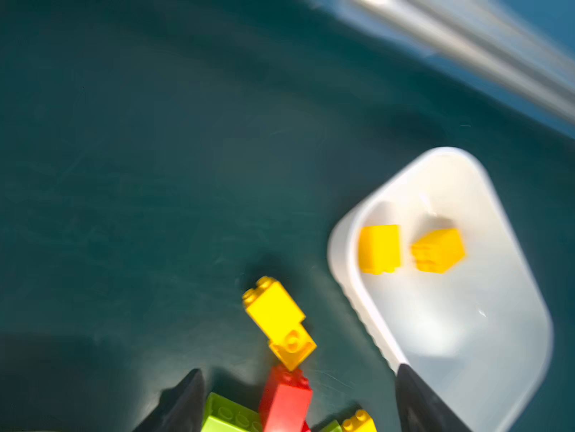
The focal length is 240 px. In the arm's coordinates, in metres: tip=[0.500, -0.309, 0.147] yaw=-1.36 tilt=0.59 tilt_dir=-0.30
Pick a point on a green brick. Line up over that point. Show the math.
Green brick: at (225, 417)
Where the gripper would land: (257, 306)
Offset right in the picture ≈ -0.024 m
Offset up in the picture ≈ -0.086 m
Picture right, in the arm's axes = (cos(yaw), sin(yaw)) = (cos(-1.36), sin(-1.36)) = (0.209, -0.978)
Picture up, in the arm's axes = (-sin(yaw), cos(yaw)) = (0.978, 0.209)
Move = offset right × picture right + offset up × picture up = -0.024 × (0.209, -0.978) + (-0.086) × (0.978, 0.209) = (-0.089, 0.005) m
New position = tip + move = (0.500, -0.309) + (-0.089, 0.005) = (0.411, -0.304) m
Length of the move = √((-0.089)² + 0.005²) = 0.089 m
Lined up before the move (within 0.02 m)? 0.089 ≥ 0.02, so no
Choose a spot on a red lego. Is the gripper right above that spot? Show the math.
Red lego: at (288, 395)
Where the gripper would land: (257, 306)
Offset right in the picture ≈ 0.024 m
Offset up in the picture ≈ -0.069 m
Picture right, in the arm's axes = (cos(yaw), sin(yaw)) = (cos(-1.36), sin(-1.36)) = (0.209, -0.978)
Picture up, in the arm's axes = (-sin(yaw), cos(yaw)) = (0.978, 0.209)
Move = offset right × picture right + offset up × picture up = 0.024 × (0.209, -0.978) + (-0.069) × (0.978, 0.209) = (-0.062, -0.038) m
New position = tip + move = (0.500, -0.309) + (-0.062, -0.038) = (0.438, -0.347) m
Length of the move = √((-0.062)² + (-0.038)²) = 0.073 m
Lined up (within 0.02 m)? 0.073 ≥ 0.02, so no
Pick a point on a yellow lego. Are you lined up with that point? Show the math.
Yellow lego: at (438, 249)
Where the gripper would land: (257, 306)
Offset right in the picture ≈ 0.177 m
Offset up in the picture ≈ 0.039 m
Picture right, in the arm's axes = (cos(yaw), sin(yaw)) = (cos(-1.36), sin(-1.36)) = (0.209, -0.978)
Picture up, in the arm's axes = (-sin(yaw), cos(yaw)) = (0.978, 0.209)
Move = offset right × picture right + offset up × picture up = 0.177 × (0.209, -0.978) + 0.039 × (0.978, 0.209) = (0.075, -0.165) m
New position = tip + move = (0.500, -0.309) + (0.075, -0.165) = (0.575, -0.474) m
Length of the move = √(0.075² + (-0.165)²) = 0.181 m
Lined up (within 0.02 m)? 0.181 ≥ 0.02, so no
